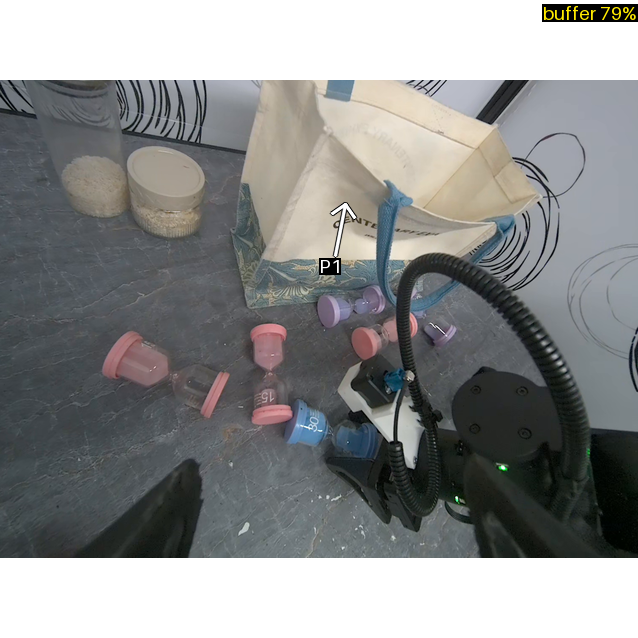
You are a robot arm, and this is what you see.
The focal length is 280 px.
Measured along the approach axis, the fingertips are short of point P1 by twenty-four centimetres.
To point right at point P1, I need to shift one centimetre right and four centimetres up.
